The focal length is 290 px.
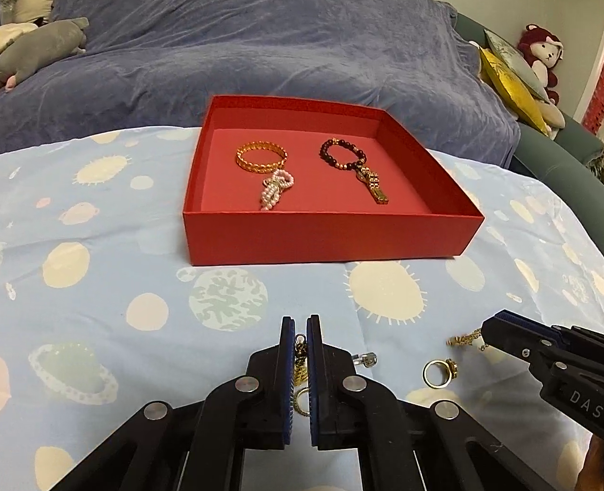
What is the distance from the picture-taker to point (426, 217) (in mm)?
209

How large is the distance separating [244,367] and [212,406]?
0.097 metres

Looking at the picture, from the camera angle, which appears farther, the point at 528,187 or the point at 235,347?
the point at 528,187

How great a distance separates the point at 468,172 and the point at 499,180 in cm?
7.7

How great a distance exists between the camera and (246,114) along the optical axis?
35.8 centimetres

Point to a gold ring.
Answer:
(437, 373)

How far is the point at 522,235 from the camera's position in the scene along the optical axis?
330 mm

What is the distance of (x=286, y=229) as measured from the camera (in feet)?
0.638

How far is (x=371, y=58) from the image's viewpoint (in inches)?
37.74

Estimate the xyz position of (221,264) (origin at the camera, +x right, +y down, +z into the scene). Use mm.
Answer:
(-58, 14, 208)

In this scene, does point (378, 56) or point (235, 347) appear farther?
point (378, 56)

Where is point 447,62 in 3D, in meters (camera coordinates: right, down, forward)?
(0.684, -0.870, 1.073)

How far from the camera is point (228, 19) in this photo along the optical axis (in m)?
0.850

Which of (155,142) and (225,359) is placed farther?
(155,142)

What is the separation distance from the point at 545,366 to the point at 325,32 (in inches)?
49.09

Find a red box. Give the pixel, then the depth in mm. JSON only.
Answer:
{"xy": [329, 238], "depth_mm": 208}

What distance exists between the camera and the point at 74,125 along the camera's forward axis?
1.995 ft

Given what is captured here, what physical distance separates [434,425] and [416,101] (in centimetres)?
97.6

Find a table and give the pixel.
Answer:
(39, 229)

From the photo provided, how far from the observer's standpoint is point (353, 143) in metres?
0.390
